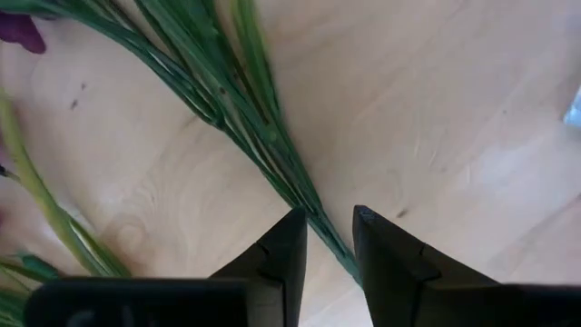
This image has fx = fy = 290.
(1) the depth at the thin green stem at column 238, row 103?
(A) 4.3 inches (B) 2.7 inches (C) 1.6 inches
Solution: A
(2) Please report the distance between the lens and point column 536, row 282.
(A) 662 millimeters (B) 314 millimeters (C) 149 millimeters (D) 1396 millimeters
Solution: C
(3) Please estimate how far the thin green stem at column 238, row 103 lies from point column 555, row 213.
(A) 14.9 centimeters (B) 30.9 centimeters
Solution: A
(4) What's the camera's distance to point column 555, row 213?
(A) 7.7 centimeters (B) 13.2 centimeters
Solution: B
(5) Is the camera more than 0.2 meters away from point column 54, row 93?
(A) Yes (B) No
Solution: B
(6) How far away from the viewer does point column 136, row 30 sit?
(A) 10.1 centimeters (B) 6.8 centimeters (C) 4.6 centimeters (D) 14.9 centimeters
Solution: A
